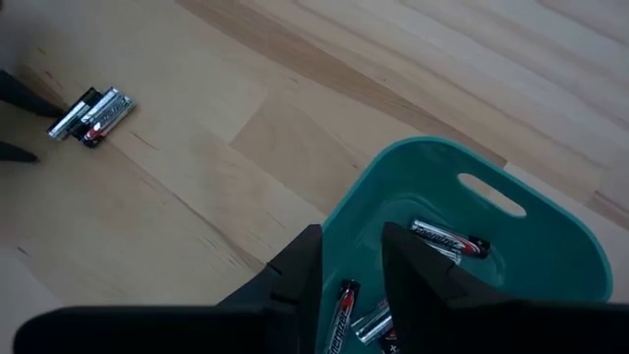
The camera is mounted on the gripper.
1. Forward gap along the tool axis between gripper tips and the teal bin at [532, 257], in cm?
The teal bin at [532, 257] is 3.5 cm ahead.
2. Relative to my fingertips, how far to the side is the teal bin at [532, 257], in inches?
3.7 in right, roughly.
